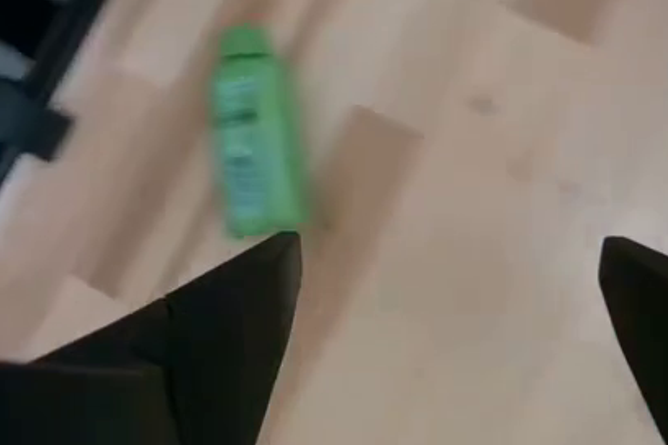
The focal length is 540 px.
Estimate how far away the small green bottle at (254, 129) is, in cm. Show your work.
Real span ≈ 3.6 cm
Opposite edges: (214, 136), (295, 123)
Span in pixels = √((295 - 214)² + (136 - 123)²) = 82 px
Depth = focal length × real span / span in pixels = 540 × 3.6 / 82 = 23.7 cm
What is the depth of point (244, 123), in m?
0.238
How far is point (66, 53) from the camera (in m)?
0.275
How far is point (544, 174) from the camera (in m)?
0.252
